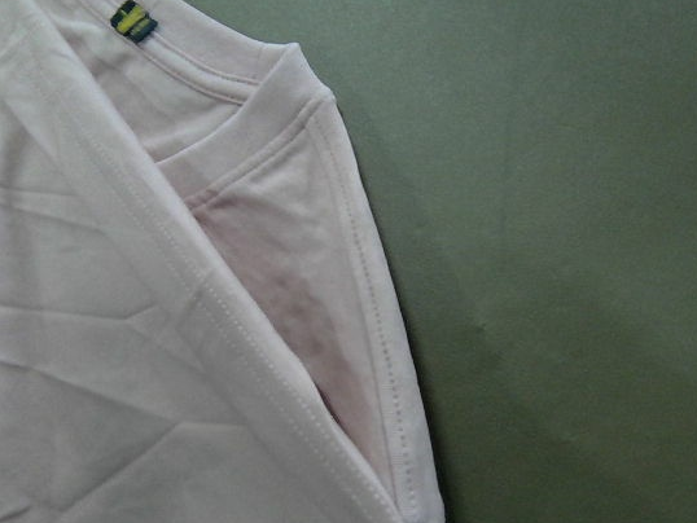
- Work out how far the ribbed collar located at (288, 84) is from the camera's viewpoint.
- 204 mm
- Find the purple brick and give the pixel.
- Purple brick not visible
